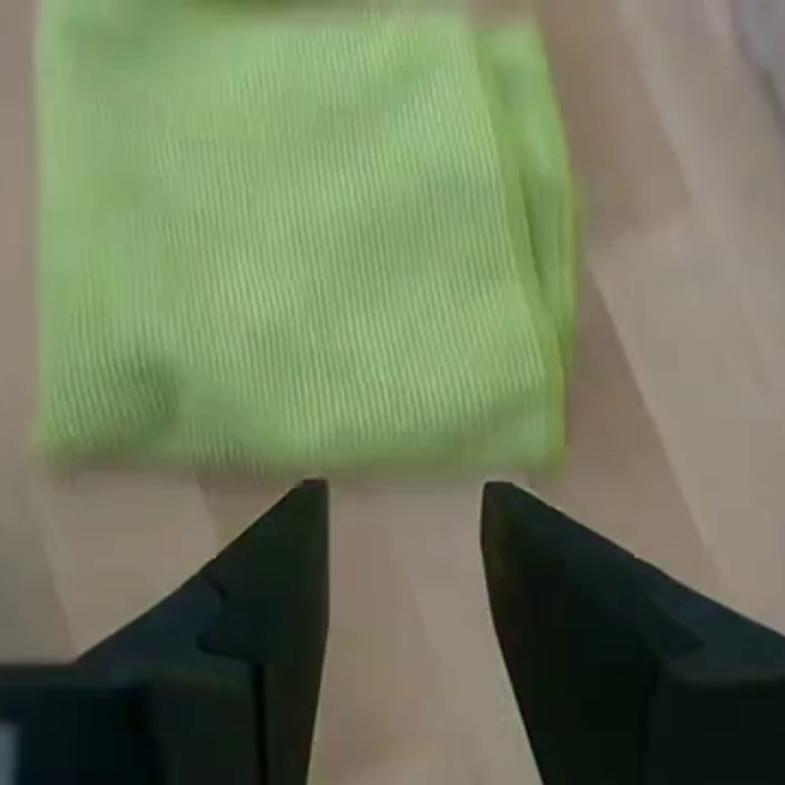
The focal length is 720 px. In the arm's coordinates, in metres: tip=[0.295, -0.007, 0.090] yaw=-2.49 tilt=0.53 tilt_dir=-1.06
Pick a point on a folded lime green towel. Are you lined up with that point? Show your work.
Folded lime green towel: at (302, 240)
Going straight down, the gripper lands at: (361, 514)
Offset right in the picture ≈ -0.019 m
Offset up in the picture ≈ 0.081 m
Picture right, in the arm's axes = (cos(yaw), sin(yaw)) = (cos(-2.49), sin(-2.49)) = (-0.795, -0.606)
Picture up, in the arm's axes = (-sin(yaw), cos(yaw)) = (0.606, -0.795)
Move = offset right · picture right + offset up · picture up = -0.019 · (-0.795, -0.606) + 0.081 · (0.606, -0.795) = (0.064, -0.053) m
New position = tip + move = (0.295, -0.007) + (0.064, -0.053) = (0.359, -0.060) m
Distance to move = √(0.064² + (-0.053)²) = 0.083 m
Lined up (within 0.02 m)? 0.083 ≥ 0.02, so no
